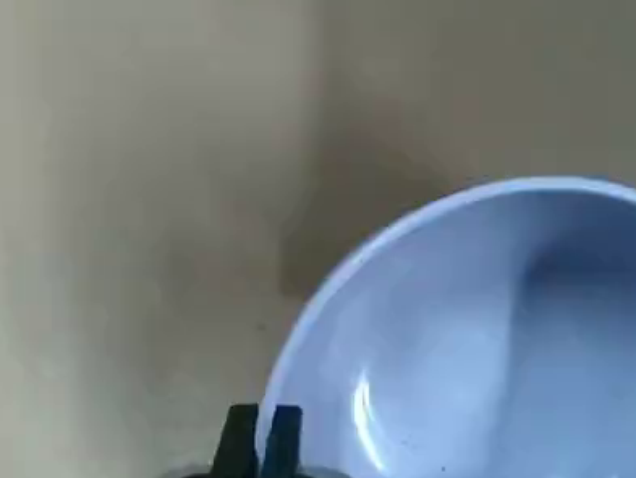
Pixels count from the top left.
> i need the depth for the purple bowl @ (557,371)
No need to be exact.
180 mm
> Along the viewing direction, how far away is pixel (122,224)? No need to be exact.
192 mm
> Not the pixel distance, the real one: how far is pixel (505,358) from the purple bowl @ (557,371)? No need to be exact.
15 mm
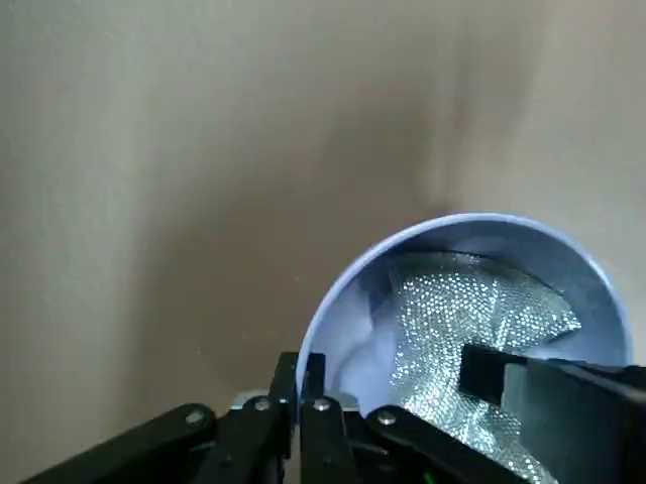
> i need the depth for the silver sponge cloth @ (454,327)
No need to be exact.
164 mm
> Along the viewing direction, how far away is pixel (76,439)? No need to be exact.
191 mm
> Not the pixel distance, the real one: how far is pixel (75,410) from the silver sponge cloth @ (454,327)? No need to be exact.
183 mm
